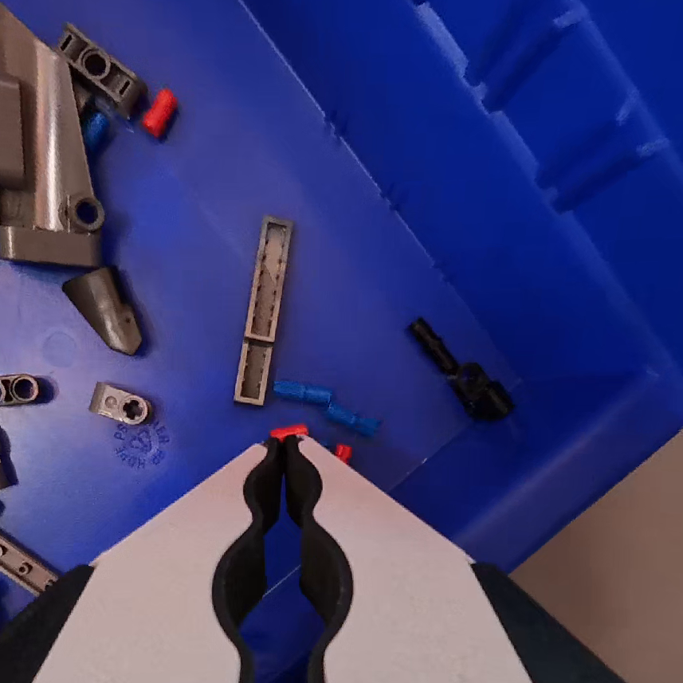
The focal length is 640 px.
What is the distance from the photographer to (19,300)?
16.6cm

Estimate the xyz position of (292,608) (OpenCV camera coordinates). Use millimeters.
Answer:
(-12, 64, 139)

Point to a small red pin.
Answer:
[288, 432]

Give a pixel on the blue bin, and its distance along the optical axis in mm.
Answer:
[472,93], 141 mm

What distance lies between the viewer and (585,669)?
73 millimetres

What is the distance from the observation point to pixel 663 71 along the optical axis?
11.1 cm

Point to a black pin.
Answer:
(465, 370)

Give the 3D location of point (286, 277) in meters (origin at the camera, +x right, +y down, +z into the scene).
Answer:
(-0.016, -0.013, 0.180)

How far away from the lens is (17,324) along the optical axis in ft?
0.54

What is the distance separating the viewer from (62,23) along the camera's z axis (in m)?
0.18

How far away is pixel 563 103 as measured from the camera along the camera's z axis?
0.416ft

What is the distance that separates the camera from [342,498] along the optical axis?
107 mm

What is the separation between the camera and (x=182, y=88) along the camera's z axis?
182 mm
